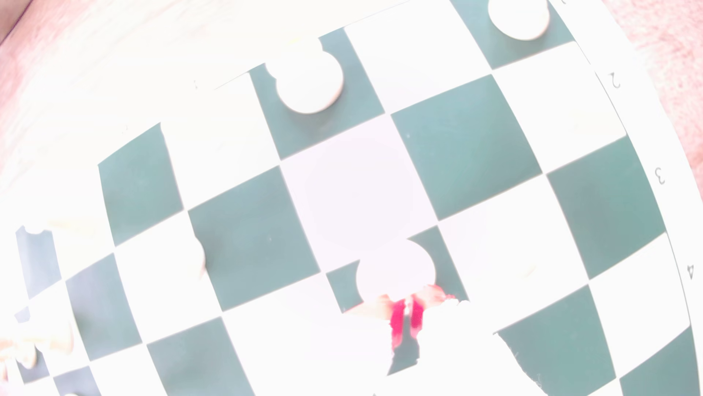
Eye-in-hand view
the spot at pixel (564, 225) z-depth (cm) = 12.9
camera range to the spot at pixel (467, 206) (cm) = 13.4
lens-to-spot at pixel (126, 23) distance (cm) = 16.2
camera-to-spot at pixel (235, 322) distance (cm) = 13.7
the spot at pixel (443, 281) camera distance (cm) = 13.1
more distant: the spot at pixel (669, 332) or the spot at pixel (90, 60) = spot at pixel (90, 60)
